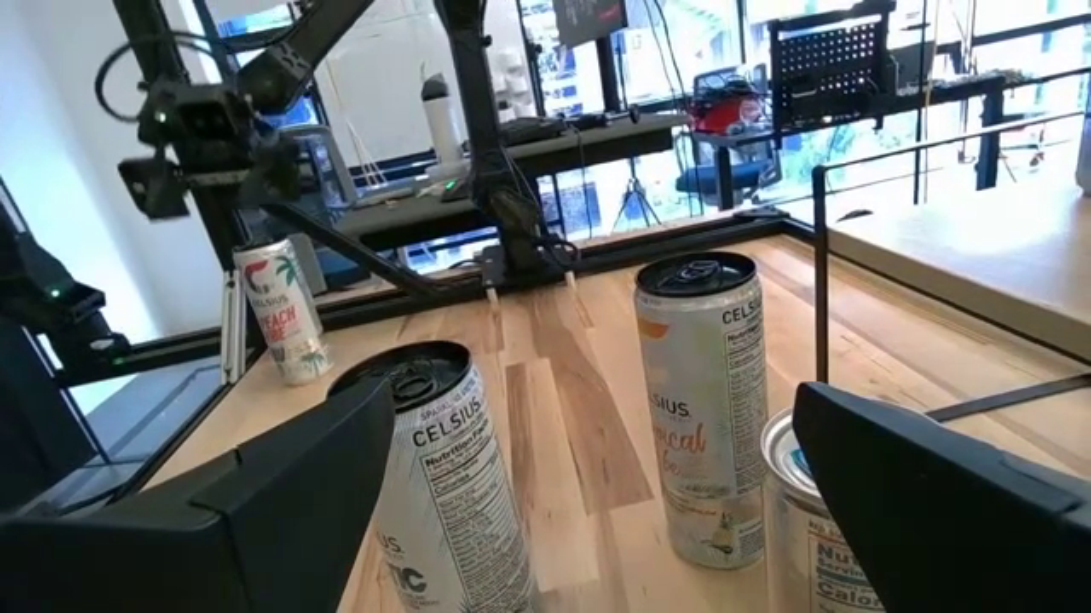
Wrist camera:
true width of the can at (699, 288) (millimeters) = 52
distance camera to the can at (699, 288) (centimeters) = 23
